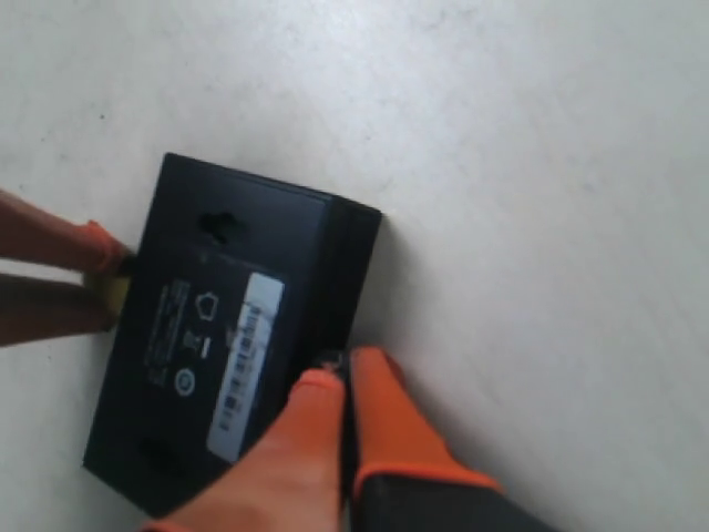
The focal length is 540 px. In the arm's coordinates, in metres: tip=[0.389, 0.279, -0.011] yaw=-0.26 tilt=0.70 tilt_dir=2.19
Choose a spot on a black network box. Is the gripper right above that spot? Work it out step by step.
Black network box: pixel (252, 263)
Where the gripper would land: (350, 387)
Gap right in the image ≈ -0.010 m
Gap up in the image ≈ 0.026 m
Image right, in the arm's axes = (cos(yaw), sin(yaw)) = (cos(-0.26), sin(-0.26)) = (0.966, -0.257)
Image up, in the arm's axes = (-sin(yaw), cos(yaw)) = (0.257, 0.966)
Move = gap right × image right + gap up × image up = -0.010 × (0.966, -0.257) + 0.026 × (0.257, 0.966) = (-0.003, 0.028) m
New position = tip + move = (0.389, 0.279) + (-0.003, 0.028) = (0.386, 0.307) m
Distance to move = √((-0.003)² + 0.028²) = 0.028 m
Lined up (within 0.02 m)? 0.028 ≥ 0.02, so no
